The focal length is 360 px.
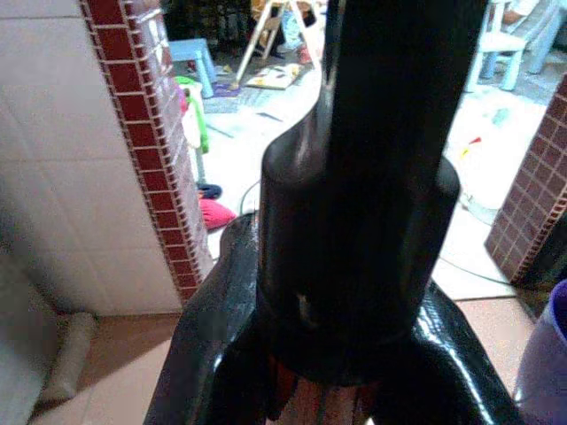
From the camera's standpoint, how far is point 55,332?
82.7 cm

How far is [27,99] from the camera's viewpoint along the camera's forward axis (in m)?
0.614

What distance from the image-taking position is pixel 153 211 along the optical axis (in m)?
0.762

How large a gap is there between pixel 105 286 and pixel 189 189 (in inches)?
13.72

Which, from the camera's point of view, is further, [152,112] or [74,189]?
[74,189]

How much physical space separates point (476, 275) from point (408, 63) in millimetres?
1175

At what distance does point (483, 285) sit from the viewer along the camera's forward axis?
103.8cm

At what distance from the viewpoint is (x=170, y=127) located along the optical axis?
70.5cm

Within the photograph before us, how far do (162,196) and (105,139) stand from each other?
149 millimetres

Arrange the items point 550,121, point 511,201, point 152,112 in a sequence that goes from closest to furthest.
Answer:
point 152,112 → point 550,121 → point 511,201

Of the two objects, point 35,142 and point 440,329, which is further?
point 35,142

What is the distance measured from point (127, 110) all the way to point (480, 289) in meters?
1.007

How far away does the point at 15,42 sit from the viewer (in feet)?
1.834

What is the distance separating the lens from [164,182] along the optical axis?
717 millimetres

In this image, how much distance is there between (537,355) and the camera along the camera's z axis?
0.670 metres

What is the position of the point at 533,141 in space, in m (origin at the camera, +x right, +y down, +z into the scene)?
(0.640, -0.181, 0.928)

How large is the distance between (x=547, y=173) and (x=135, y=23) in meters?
0.959

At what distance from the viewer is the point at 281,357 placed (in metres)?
0.060

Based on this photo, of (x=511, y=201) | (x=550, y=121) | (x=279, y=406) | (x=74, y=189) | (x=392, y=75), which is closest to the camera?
(x=392, y=75)

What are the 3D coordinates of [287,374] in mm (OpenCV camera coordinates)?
(0, 28, 61)

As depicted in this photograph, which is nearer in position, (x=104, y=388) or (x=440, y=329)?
(x=440, y=329)

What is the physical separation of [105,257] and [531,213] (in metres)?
1.083

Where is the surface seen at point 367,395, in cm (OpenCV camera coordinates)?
(1.4, 3.2, 6.3)
